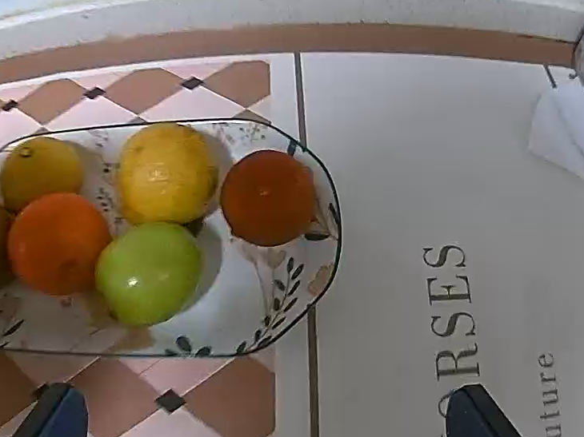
Could you tell me the width of the green apple @ (150, 272) in centimeters?
5.8
